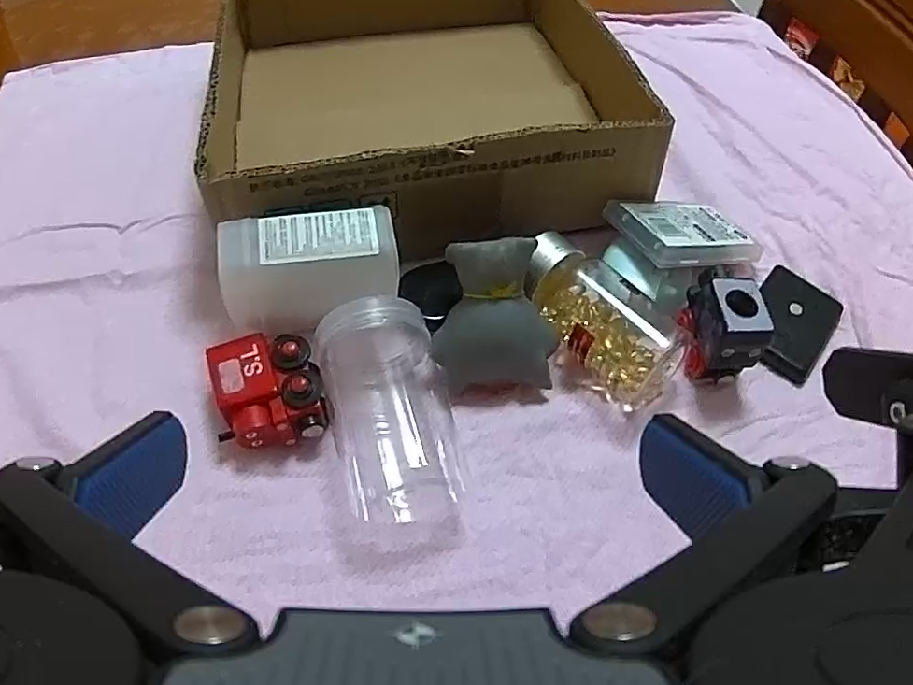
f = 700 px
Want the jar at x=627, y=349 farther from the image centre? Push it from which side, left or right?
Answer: left
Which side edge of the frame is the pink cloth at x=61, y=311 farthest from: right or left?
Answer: right
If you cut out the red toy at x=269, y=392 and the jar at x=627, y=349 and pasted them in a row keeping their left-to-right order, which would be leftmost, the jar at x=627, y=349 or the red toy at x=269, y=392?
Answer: the red toy
